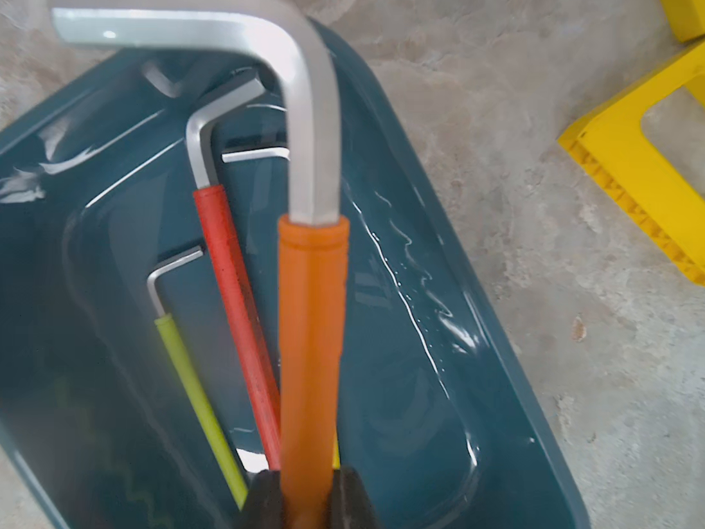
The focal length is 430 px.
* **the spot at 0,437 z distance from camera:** 14.0 cm
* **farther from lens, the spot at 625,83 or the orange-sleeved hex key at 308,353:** the spot at 625,83
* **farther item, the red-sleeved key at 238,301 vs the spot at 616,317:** the spot at 616,317
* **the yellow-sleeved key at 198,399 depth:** 20.7 cm
